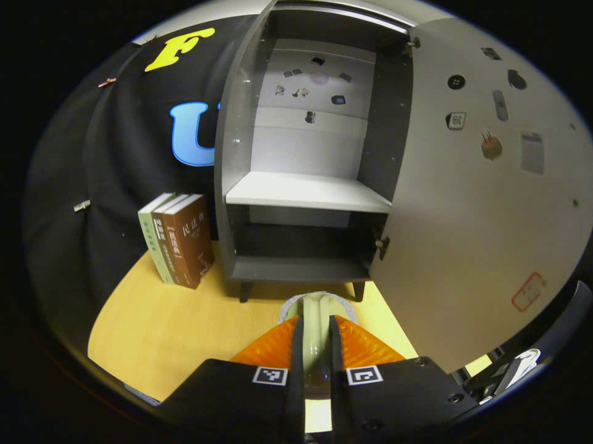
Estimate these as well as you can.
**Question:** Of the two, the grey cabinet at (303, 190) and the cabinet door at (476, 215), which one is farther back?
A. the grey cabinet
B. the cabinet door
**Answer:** A

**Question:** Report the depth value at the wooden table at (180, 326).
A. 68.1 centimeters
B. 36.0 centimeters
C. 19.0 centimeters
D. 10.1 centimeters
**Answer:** B

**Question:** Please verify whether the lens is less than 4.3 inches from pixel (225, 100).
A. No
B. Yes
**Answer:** A

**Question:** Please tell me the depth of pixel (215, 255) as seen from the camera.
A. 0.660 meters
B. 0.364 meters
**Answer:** A

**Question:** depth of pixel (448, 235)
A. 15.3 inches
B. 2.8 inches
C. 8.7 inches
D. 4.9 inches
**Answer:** C

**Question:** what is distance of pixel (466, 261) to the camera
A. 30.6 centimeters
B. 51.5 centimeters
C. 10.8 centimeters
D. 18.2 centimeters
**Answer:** D

